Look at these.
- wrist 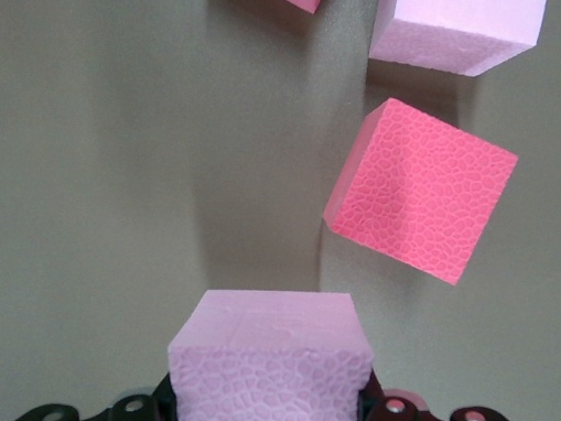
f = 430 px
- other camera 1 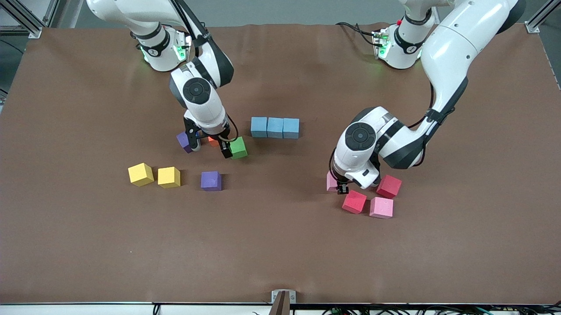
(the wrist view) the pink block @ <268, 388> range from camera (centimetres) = 12
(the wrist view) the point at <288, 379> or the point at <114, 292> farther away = point at <114, 292>
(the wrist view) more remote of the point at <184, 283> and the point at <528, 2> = point at <184, 283>
